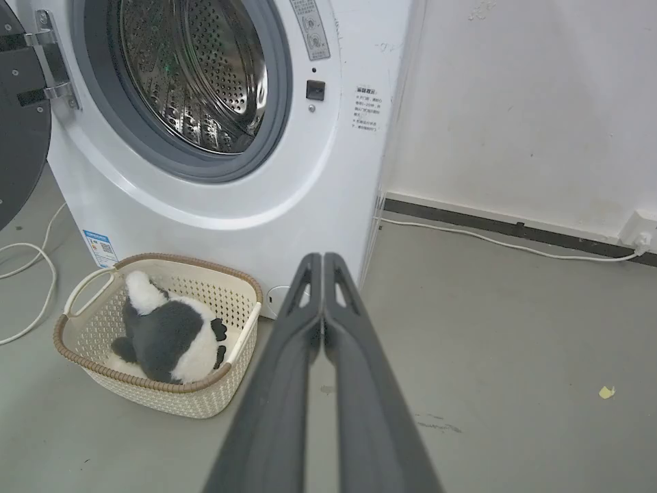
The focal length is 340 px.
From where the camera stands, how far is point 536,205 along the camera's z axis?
0.94m

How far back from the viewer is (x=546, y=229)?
968 mm

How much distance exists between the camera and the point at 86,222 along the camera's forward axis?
2.201 ft

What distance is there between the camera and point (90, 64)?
0.47 m

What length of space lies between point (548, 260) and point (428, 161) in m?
0.43

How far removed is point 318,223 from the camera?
50.2 centimetres

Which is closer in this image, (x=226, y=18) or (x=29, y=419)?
(x=29, y=419)

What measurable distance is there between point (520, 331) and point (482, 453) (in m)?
0.31

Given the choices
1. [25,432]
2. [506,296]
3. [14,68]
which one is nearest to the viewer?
[14,68]

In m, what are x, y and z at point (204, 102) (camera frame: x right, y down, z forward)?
(-0.292, -0.339, 0.774)

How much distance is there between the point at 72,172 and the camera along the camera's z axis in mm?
592

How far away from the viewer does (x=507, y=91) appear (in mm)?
793

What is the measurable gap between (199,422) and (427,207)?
0.82m

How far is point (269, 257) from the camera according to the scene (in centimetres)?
57.5

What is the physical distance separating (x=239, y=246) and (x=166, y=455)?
0.35m

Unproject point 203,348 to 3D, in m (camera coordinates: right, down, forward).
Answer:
(-0.207, 0.168, 0.551)

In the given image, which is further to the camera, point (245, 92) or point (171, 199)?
point (245, 92)

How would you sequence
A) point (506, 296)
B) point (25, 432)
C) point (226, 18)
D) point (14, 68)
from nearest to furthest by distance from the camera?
1. point (14, 68)
2. point (25, 432)
3. point (226, 18)
4. point (506, 296)

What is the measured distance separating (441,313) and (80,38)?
829 mm

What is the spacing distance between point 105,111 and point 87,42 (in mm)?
97

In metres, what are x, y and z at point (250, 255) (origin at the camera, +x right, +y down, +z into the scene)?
(-0.136, 0.014, 0.586)

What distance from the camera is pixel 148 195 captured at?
0.59 m

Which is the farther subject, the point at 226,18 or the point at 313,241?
the point at 226,18
